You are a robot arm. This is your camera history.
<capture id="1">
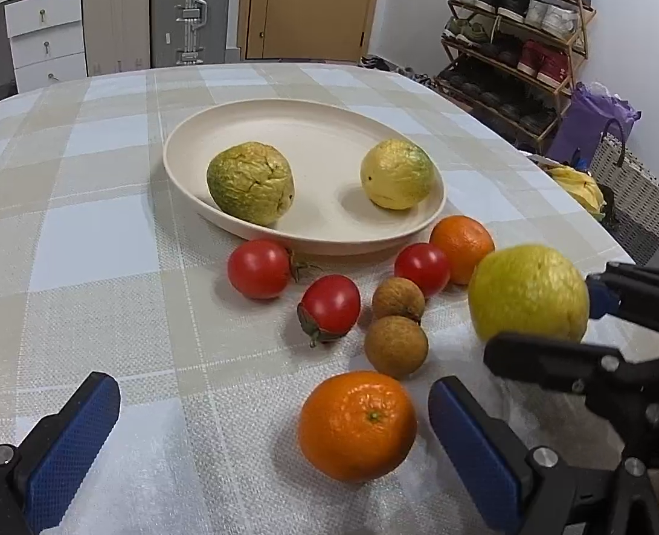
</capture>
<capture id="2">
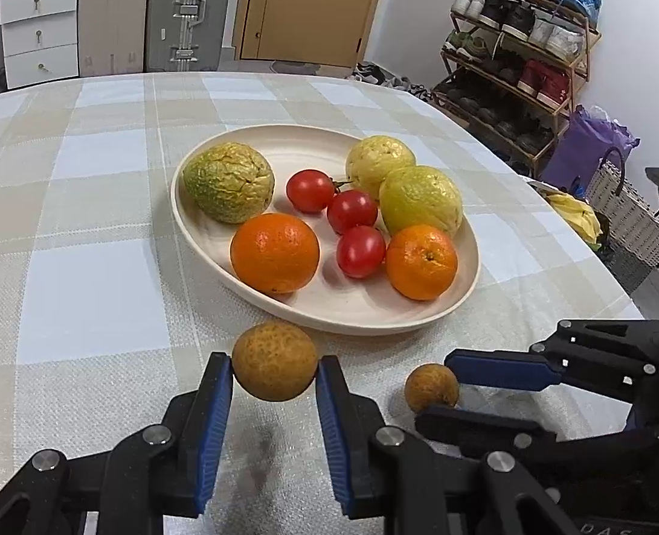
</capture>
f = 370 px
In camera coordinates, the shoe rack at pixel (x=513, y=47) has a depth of 1292 millimeters.
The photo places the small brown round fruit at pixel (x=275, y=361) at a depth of 112 millimeters.
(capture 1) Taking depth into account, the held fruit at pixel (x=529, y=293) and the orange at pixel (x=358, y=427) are 74 millimeters apart.
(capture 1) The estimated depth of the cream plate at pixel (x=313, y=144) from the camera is 320 millimeters.
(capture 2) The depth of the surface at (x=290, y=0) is 1836 millimeters.
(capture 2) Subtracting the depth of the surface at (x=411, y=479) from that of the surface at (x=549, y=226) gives 296 millimeters.
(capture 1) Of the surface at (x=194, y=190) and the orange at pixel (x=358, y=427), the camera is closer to the orange at pixel (x=358, y=427).
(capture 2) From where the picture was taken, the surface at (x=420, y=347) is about 196 millimeters away.
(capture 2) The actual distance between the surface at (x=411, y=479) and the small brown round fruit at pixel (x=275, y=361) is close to 59 millimeters.
